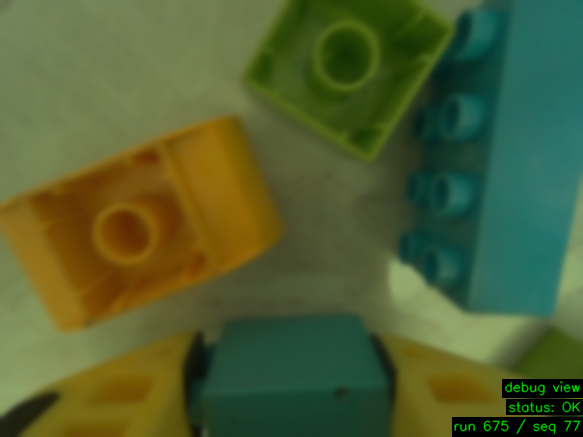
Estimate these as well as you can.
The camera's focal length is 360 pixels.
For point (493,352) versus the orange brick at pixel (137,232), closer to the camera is the orange brick at pixel (137,232).
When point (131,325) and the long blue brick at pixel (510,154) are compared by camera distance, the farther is point (131,325).
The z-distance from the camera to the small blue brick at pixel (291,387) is 6.9 cm.
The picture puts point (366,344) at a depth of 8.3 cm.
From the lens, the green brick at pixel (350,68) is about 8.6 cm away.
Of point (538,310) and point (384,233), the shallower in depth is point (538,310).
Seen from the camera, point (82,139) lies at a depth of 9.3 cm.
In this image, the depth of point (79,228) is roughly 8.4 cm.
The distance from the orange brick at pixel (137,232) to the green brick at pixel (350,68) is 6.5 cm.
